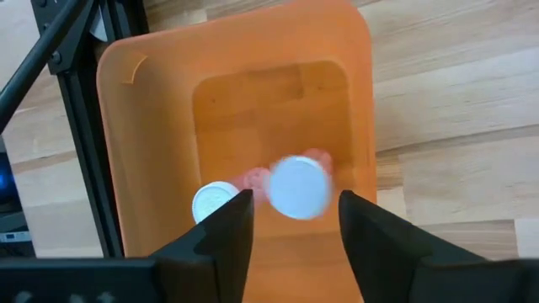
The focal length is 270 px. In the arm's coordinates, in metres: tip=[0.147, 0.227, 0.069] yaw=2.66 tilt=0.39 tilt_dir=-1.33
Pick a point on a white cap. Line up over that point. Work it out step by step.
White cap: at (296, 187)
Spot straight below the gripper: (299, 198)
Error right in the picture ≈ -0.001 m
Error up in the picture ≈ 0.005 m
Picture right, in the arm's axes = (cos(yaw), sin(yaw)) = (cos(2.66), sin(2.66)) = (-0.886, 0.463)
Picture up, in the arm's axes = (-sin(yaw), cos(yaw)) = (-0.463, -0.886)
Move = error right · picture right + error up · picture up = -0.001 · (-0.886, 0.463) + 0.005 · (-0.463, -0.886) = (-0.001, -0.005) m
New position = tip + move = (0.147, 0.227) + (-0.001, -0.005) = (0.146, 0.222) m
Distance to move = √((-0.001)² + (-0.005)²) = 0.005 m
Lined up already (within 0.02 m)? 0.005 < 0.02, so yes
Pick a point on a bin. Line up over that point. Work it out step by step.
Bin: at (160, 126)
Spot straight below the gripper: (299, 198)
Error right in the picture ≈ -0.094 m
Error up in the picture ≈ 0.033 m
Picture right, in the arm's axes = (cos(yaw), sin(yaw)) = (cos(2.66), sin(2.66)) = (-0.886, 0.463)
Picture up, in the arm's axes = (-sin(yaw), cos(yaw)) = (-0.463, -0.886)
Move = error right · picture right + error up · picture up = -0.094 · (-0.886, 0.463) + 0.033 · (-0.463, -0.886) = (0.068, -0.073) m
New position = tip + move = (0.147, 0.227) + (0.068, -0.073) = (0.215, 0.154) m
Distance to move = √(0.068² + (-0.073)²) = 0.100 m
Lined up already (within 0.02 m)? 0.100 ≥ 0.02, so no
